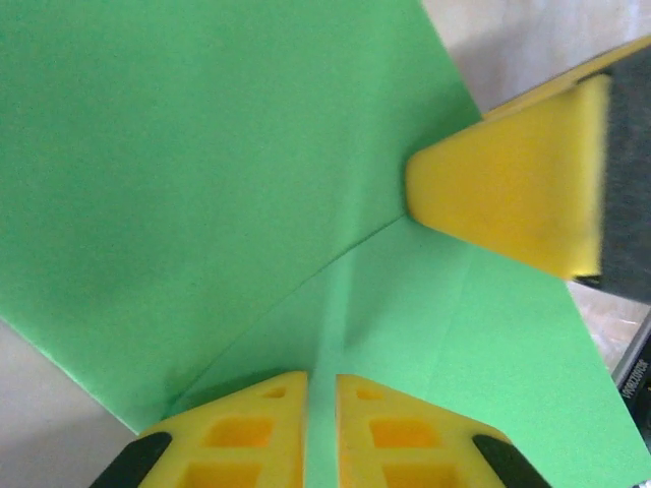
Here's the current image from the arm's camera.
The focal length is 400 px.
- Depth reading at the point at (444, 421)? Answer in m. Just the number.
= 0.069
- Would the point at (327, 395) be more than 0.2m from the camera in this shot? (yes/no)
= no
- Could you estimate how far the point at (31, 217) is from the camera? Answer in m. Just the number.
= 0.060
- Let me know the depth of the point at (57, 242). Answer in m. Just the number.
= 0.062
- Is the distance from the camera to the point at (530, 50) greater than the distance to the point at (467, 307)? (yes/no)
= yes
- what depth is the point at (356, 76) at
Answer in m. Just the number.
= 0.086
